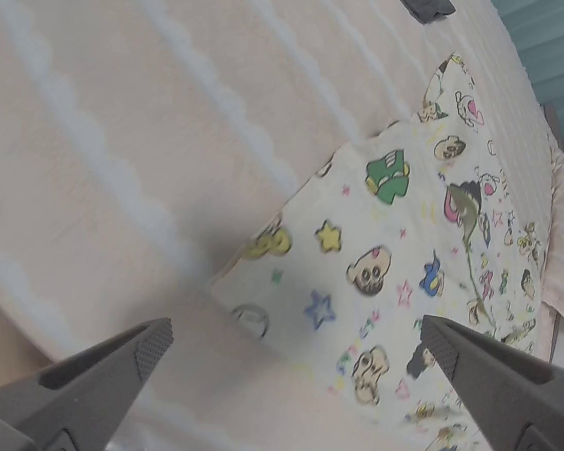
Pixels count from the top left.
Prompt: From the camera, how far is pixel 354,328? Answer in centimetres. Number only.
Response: 18.5

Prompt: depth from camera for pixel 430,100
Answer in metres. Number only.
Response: 0.245

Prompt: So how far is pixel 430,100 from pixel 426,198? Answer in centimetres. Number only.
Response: 11.7

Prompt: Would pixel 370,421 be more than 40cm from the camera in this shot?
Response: no

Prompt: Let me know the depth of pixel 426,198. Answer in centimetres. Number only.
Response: 22.4

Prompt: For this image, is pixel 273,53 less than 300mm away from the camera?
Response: yes

